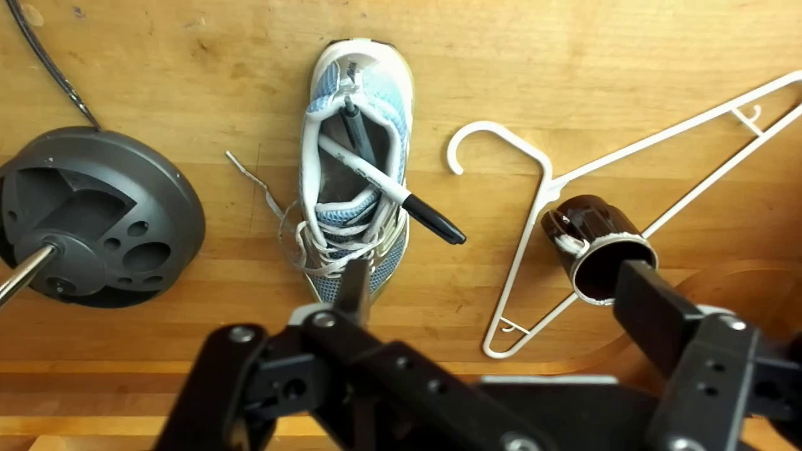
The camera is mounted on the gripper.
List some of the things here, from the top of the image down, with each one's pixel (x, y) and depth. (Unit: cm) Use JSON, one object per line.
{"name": "dark gray pen", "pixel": [353, 121], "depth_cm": 29.6}
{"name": "white plastic hanger", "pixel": [549, 190], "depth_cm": 44.6}
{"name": "black white marker", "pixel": [423, 213], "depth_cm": 31.8}
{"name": "blue white sneaker", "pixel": [346, 218], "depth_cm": 33.2}
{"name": "dark brown mug", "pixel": [591, 238], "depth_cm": 39.0}

